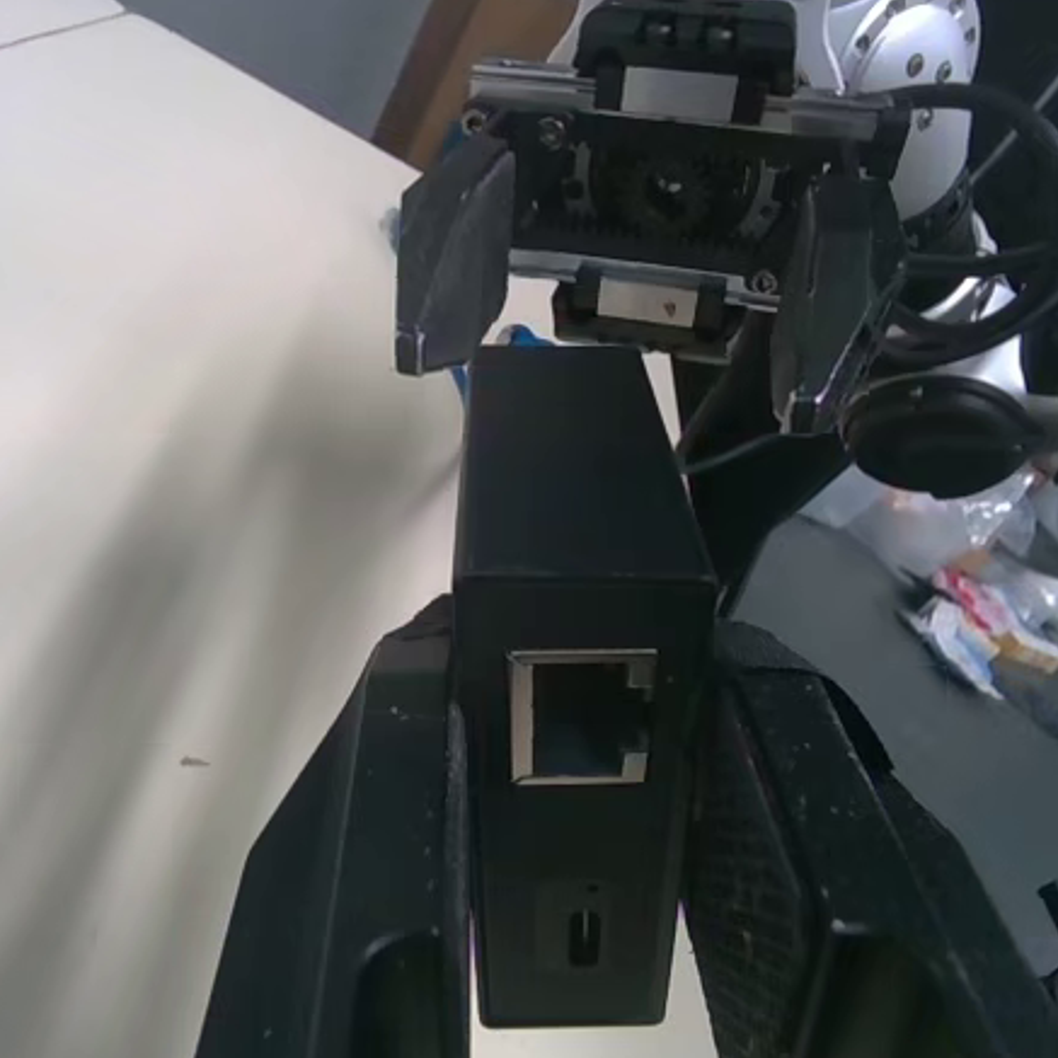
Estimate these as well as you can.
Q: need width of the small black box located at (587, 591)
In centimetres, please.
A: The small black box located at (587, 591): about 1.9 cm.
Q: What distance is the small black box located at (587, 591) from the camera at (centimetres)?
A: The small black box located at (587, 591) sits about 7.4 cm away.
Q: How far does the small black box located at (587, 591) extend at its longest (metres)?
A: Roughly 0.075 m.
